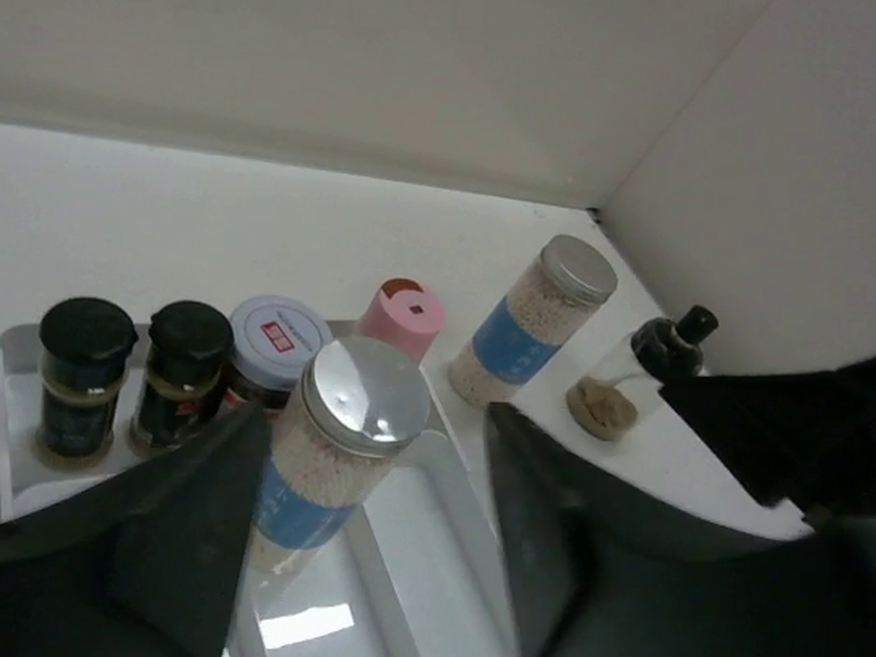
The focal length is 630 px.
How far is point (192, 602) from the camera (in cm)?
10.0
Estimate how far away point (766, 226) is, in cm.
73.4
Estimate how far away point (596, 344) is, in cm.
66.8
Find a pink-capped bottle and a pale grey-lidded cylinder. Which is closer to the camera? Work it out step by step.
Pink-capped bottle: at (403, 317), depth ≈ 38.8 cm
Pale grey-lidded cylinder: at (334, 451), depth ≈ 27.1 cm
Depths: 27.1 < 38.8
Closer to the camera: pale grey-lidded cylinder
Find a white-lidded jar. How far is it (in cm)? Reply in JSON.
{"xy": [276, 343], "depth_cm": 34.7}
